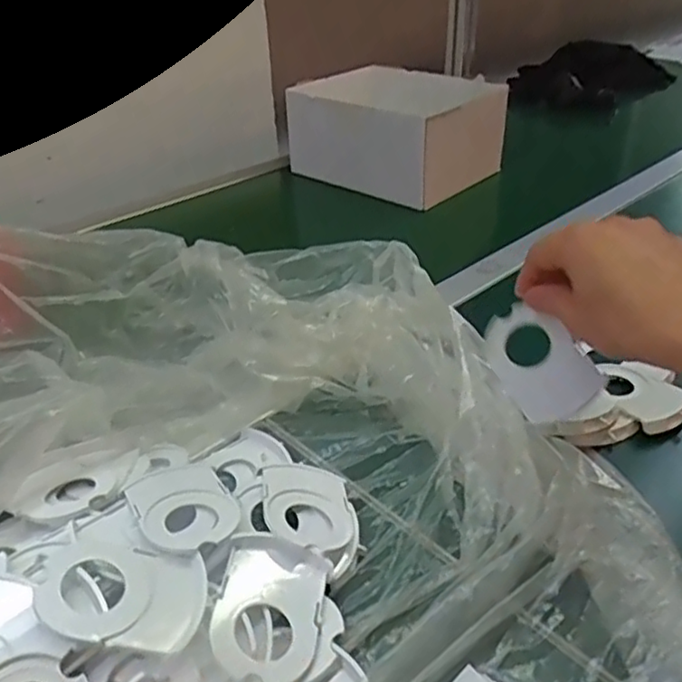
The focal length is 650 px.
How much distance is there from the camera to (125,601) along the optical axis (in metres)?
0.317

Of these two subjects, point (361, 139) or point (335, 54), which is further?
point (335, 54)

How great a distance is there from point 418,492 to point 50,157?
936mm

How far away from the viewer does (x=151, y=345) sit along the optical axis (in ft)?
1.690

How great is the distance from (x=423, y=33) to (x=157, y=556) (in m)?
1.077

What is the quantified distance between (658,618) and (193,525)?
25.2 cm

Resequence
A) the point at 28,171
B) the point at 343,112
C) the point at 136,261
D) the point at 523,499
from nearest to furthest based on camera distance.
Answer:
the point at 523,499 → the point at 136,261 → the point at 343,112 → the point at 28,171

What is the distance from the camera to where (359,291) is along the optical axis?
1.786 ft

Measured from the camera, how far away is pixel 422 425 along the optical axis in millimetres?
455

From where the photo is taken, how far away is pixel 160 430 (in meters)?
0.456

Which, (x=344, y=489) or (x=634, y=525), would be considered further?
(x=344, y=489)

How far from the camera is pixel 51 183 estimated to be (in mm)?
1076

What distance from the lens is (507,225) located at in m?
0.909

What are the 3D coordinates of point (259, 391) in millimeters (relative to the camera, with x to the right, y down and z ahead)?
(-59, 36, 469)

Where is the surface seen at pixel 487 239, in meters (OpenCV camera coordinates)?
(0.198, -0.138, 0.879)

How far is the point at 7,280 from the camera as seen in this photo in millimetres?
433

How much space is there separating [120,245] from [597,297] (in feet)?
1.164

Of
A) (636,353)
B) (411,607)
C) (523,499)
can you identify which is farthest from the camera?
(523,499)

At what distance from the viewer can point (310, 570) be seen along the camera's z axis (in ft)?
1.185

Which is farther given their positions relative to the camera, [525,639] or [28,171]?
[28,171]

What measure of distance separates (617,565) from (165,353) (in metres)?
0.355

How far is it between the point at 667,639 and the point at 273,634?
195mm

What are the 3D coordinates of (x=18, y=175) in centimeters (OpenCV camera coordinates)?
(-53.1, -27.3, 106.5)
